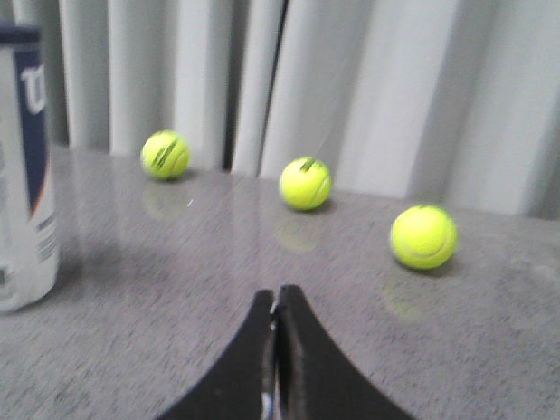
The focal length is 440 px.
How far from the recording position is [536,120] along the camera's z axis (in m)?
0.60

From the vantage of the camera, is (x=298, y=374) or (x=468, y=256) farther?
(x=468, y=256)

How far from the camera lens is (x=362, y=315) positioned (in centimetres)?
40.0

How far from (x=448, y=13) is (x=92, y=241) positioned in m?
0.50

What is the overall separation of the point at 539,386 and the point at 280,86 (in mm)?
470

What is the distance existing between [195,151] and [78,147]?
0.22 metres

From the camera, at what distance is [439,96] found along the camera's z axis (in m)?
0.61

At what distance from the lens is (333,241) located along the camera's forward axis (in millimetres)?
524

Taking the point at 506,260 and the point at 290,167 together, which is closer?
the point at 506,260

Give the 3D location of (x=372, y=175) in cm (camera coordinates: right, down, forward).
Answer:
(14.1, -5.3, 68.3)

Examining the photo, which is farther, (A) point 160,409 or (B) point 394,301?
(B) point 394,301

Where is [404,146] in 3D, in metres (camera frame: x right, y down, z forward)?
(0.180, -0.092, 0.644)

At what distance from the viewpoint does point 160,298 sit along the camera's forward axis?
397mm

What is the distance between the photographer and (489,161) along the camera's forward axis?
64.2 cm

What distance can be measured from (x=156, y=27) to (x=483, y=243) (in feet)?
1.83

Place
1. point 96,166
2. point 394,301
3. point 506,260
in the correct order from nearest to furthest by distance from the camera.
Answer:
1. point 394,301
2. point 506,260
3. point 96,166

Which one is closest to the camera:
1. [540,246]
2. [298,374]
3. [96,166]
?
[298,374]

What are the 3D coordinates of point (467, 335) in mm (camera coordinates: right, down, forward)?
(160, 107, 387)

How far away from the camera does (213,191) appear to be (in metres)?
0.63

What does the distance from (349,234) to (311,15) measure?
11.65 inches

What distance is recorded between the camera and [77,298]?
0.39 metres

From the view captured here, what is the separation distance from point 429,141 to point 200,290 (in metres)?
0.41

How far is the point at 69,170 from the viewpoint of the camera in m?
0.66
